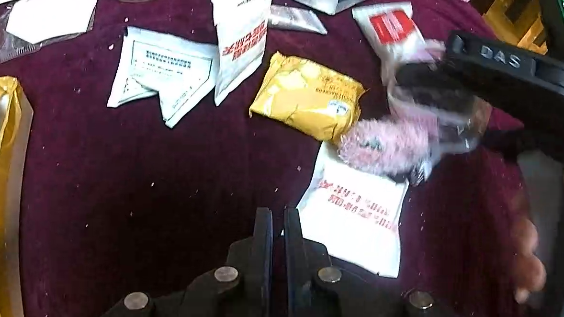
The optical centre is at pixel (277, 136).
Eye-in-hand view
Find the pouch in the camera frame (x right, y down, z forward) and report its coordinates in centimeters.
11.2, -1.1, 17.1

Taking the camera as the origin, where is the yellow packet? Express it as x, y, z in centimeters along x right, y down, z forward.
2.2, -2.7, 19.8

